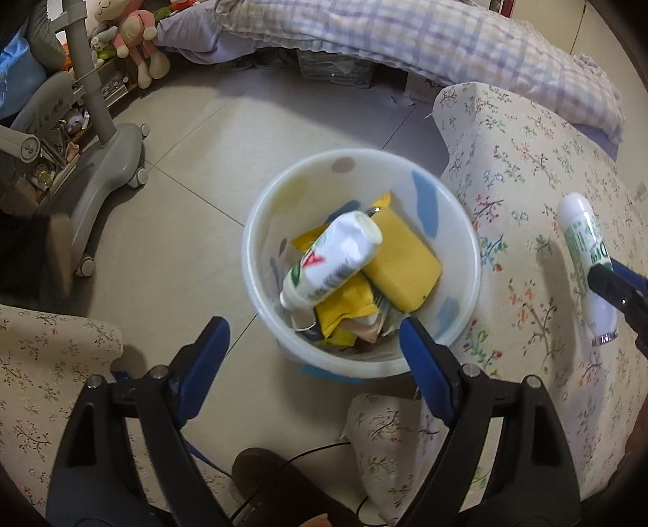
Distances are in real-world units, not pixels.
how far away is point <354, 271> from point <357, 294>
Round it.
0.04m
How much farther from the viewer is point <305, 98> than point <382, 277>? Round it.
0.53m
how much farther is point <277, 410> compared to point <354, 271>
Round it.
0.21m
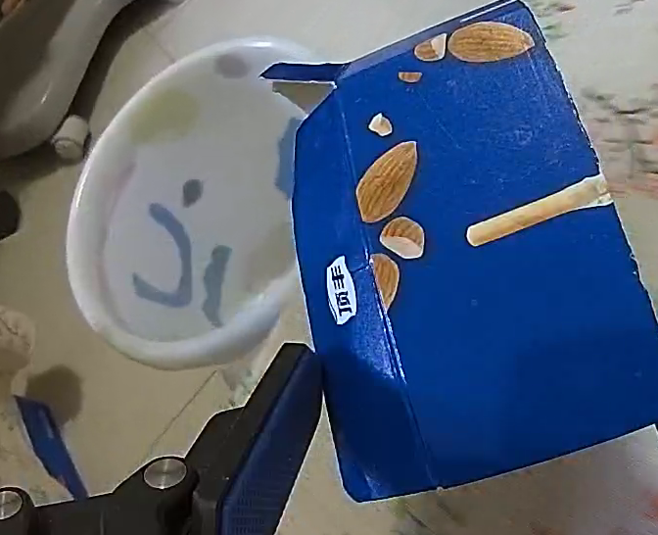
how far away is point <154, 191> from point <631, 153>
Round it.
0.30m
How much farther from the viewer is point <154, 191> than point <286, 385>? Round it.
0.29m
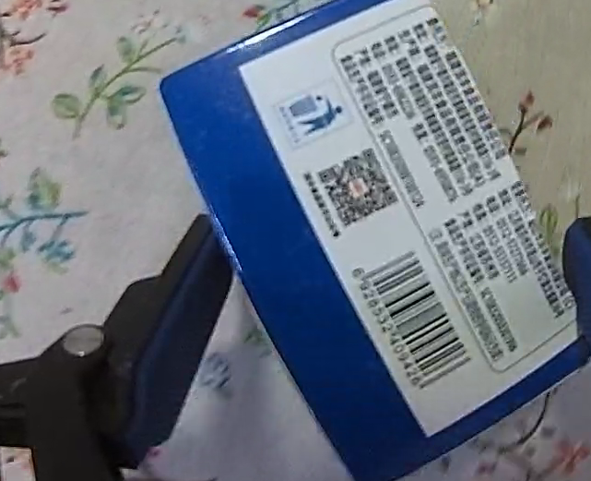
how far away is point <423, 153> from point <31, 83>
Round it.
0.13m
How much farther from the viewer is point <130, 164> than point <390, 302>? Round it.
0.05m
